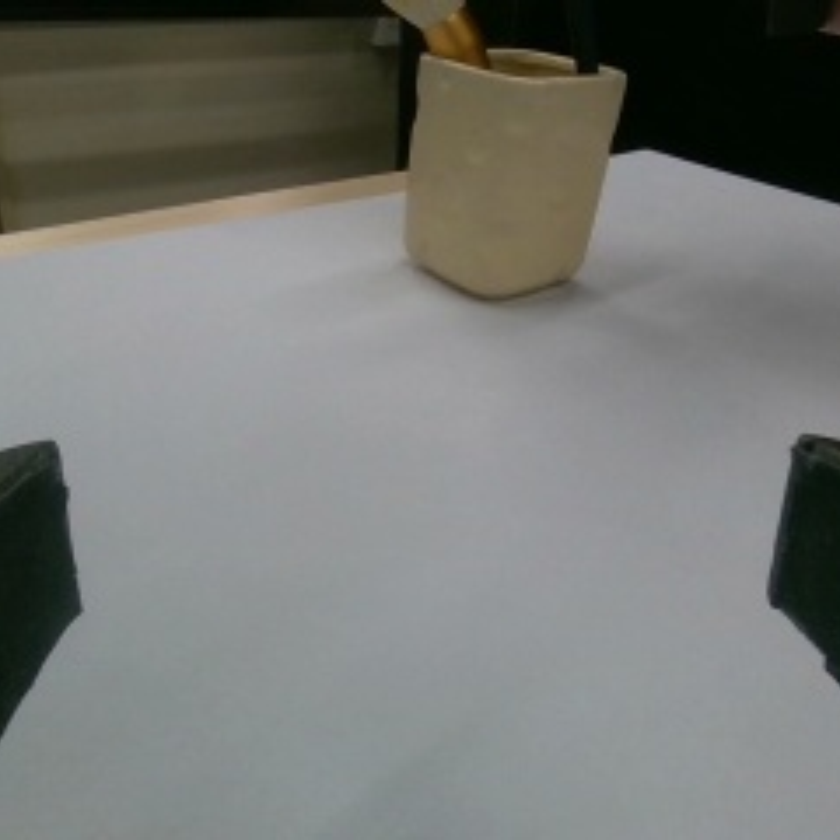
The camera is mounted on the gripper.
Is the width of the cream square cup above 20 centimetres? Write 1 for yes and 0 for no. 0
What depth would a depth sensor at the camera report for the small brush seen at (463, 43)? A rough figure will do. ~36 centimetres
